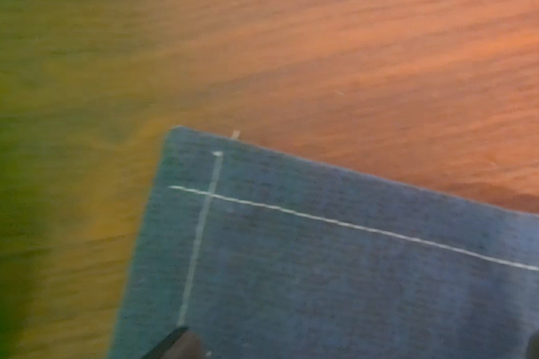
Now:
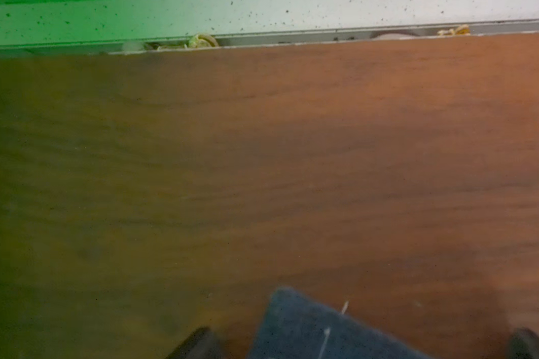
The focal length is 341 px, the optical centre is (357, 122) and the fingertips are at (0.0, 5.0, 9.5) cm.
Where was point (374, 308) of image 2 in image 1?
[301, 100]
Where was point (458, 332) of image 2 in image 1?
[375, 112]
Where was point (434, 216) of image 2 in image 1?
[351, 18]
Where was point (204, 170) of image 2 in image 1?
out of view
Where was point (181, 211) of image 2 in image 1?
[115, 37]
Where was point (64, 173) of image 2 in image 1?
out of view
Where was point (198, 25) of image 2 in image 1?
out of view
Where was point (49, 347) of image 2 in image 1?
[12, 163]
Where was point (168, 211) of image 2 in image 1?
[102, 39]
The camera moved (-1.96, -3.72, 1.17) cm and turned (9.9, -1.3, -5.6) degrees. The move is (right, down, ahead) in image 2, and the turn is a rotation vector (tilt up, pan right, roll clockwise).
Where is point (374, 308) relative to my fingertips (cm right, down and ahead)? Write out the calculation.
Match in image 1: (301, 100)
Lens distortion: small, but non-square pixels can throw off triangulation
Estimated depth ≈ 9.2 cm
Right of the camera ≈ 0.5 cm
Down from the camera ≈ 4.7 cm
Offset = (right, down, depth) − fingertips = (0.5, 4.7, 9.2) − (0.0, 5.0, 9.5) = (0.5, -0.3, -0.3) cm
Between the fingers? yes
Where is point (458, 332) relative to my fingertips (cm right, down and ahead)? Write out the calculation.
Match in image 1: (375, 112)
Lens distortion: small, but non-square pixels can throw off triangulation
Estimated depth ≈ 9.1 cm
Right of the camera ≈ 2.7 cm
Down from the camera ≈ 5.2 cm
Offset = (right, down, depth) − fingertips = (2.7, 5.2, 9.1) − (0.0, 5.0, 9.5) = (2.7, 0.2, -0.4) cm
Between the fingers? maybe
